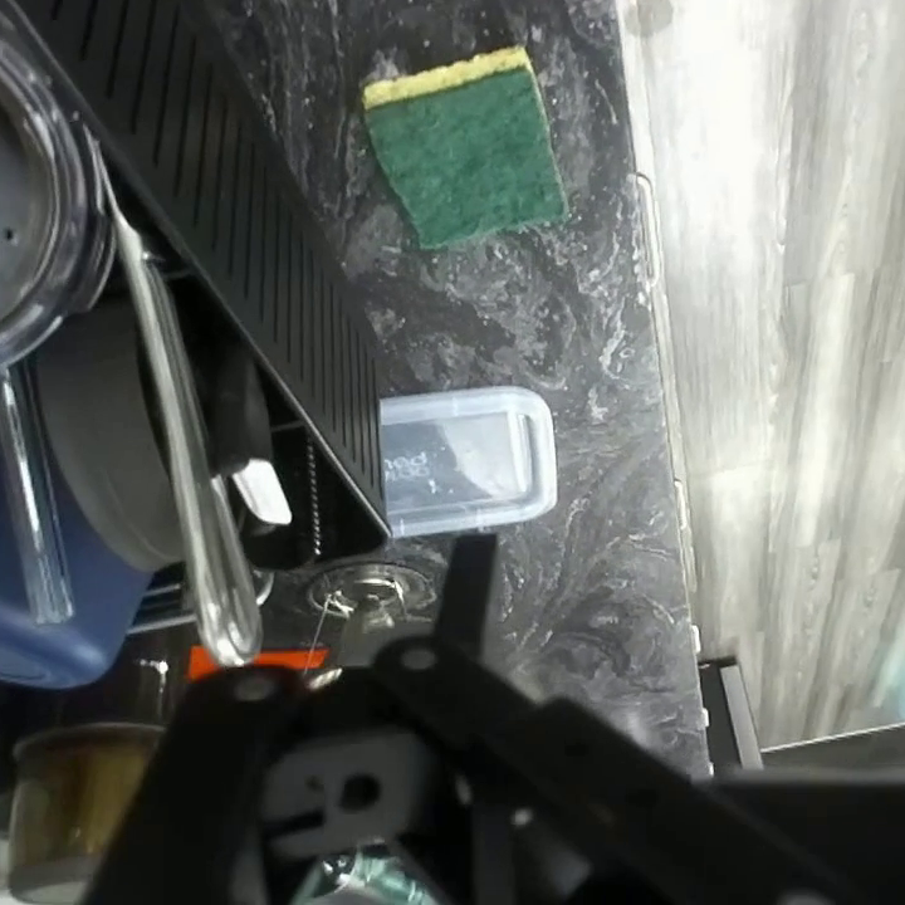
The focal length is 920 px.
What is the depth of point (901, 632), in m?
3.902
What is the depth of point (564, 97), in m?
0.393
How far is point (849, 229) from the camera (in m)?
1.751
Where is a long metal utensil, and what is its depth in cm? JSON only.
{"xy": [184, 433], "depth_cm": 23.0}
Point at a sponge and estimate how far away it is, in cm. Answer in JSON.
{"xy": [471, 160], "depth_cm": 39.4}
